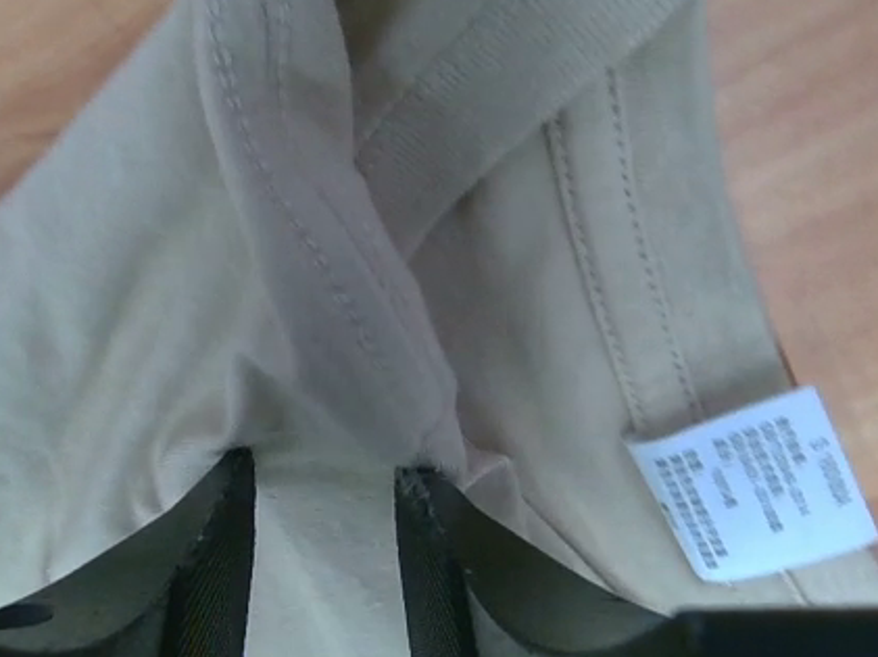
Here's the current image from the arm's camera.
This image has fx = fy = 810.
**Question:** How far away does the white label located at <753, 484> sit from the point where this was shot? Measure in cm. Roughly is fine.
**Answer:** 13 cm or so.

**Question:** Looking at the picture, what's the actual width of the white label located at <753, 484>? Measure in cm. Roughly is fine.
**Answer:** About 3 cm, judging by the image.

